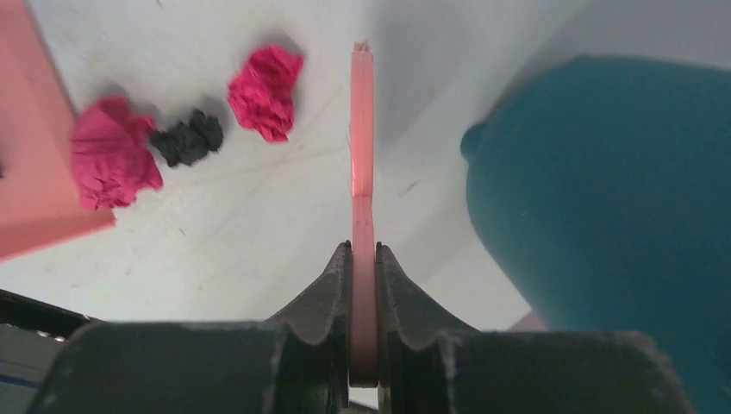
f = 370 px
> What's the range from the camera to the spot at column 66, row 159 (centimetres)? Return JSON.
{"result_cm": 24.4}
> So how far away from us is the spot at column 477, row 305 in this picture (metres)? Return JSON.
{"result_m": 0.486}
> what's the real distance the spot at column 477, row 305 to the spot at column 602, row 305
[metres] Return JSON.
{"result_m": 0.301}
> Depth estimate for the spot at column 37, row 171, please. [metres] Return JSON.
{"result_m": 0.242}
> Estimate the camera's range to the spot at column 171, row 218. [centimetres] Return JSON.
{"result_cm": 29.0}
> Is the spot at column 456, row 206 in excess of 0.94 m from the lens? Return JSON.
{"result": false}
